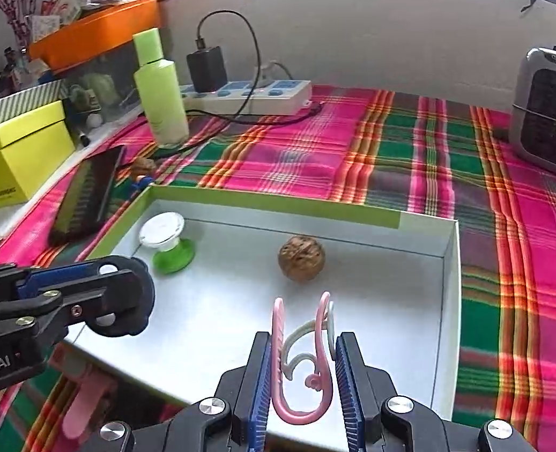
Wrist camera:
### 6 cm — is the point at 267,398 closer than that to the camera? True or false?
false

### Report the point-to-point distance between the walnut located at 301,258 and the black phone located at 89,198. I need it in cm. Just the number.
26.2

### closest to cam between the black phone located at 89,198 and the green-and-white spool located at 167,244?
green-and-white spool

### Quick one: depth of the green bottle located at 159,88 (cm)? Just the number.
34.8

### Compute the depth of the walnut located at 301,258 in camera coordinates. I need it in cm. Just the number.
19.9

### depth of the point at 30,328
I need it in cm. Just the number.
8.1

### The green bottle located at 159,88 to the green-and-white spool located at 167,244, how far (cm)? Just the number.
22.3

### Taking depth into account, what's the distance between the point at 393,402 and the point at 508,241 (cm)? Just the number.
20.5

